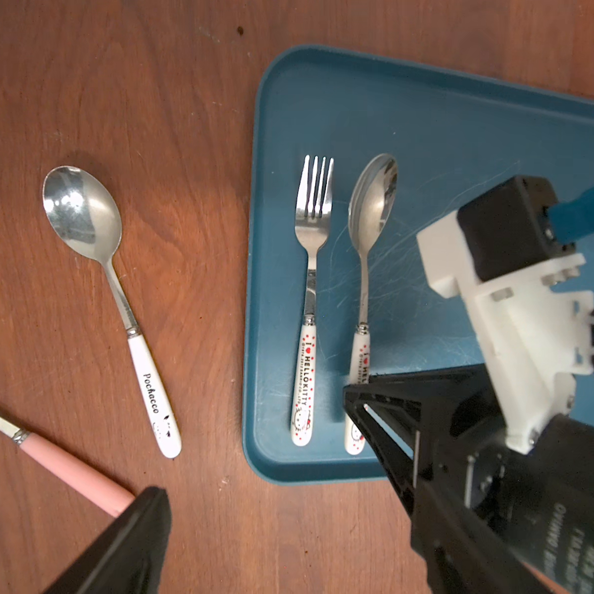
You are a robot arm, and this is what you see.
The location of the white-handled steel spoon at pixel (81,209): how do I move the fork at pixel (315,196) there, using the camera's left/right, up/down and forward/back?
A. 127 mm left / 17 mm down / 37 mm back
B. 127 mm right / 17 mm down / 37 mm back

A

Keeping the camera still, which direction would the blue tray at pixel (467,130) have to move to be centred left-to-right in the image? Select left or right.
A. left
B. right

A

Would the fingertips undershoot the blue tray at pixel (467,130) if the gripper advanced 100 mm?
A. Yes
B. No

A

